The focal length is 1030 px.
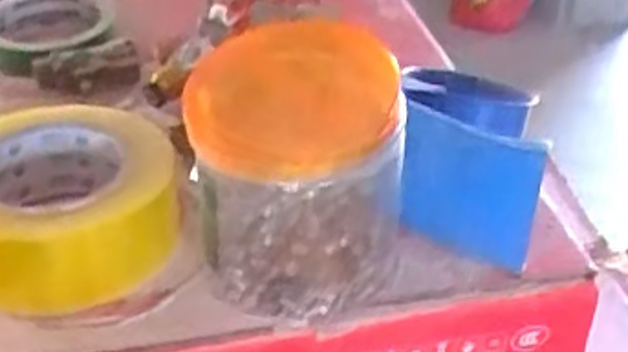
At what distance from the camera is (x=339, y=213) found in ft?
1.772

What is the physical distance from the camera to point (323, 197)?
53.4 cm

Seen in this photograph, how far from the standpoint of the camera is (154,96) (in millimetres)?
630

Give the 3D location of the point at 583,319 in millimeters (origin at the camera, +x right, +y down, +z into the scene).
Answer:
(138, 74, 527)

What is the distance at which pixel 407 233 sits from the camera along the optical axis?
1.766 feet

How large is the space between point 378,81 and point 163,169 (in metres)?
0.127

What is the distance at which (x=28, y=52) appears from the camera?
26.73 inches

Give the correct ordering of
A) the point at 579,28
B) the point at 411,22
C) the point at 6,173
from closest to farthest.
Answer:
the point at 6,173, the point at 411,22, the point at 579,28

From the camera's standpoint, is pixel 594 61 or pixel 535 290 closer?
pixel 535 290

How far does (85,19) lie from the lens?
72.9 cm

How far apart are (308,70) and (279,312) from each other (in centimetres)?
11.8

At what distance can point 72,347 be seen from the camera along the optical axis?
1.570ft

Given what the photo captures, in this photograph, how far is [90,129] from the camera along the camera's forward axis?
0.550 m

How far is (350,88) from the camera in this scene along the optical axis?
50.7cm

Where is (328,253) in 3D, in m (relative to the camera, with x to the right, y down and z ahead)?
(0.007, 0.038, 0.507)

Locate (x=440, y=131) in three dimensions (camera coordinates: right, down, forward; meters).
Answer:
(0.060, -0.021, 0.492)

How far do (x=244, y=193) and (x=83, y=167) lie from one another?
100mm

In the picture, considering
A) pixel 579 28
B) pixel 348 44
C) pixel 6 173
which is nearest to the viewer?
pixel 348 44

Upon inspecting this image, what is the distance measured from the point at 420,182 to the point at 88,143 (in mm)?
181

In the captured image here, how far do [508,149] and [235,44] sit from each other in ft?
0.467

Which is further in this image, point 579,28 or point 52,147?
point 579,28

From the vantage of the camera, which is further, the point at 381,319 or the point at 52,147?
the point at 52,147

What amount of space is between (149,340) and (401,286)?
0.126 m
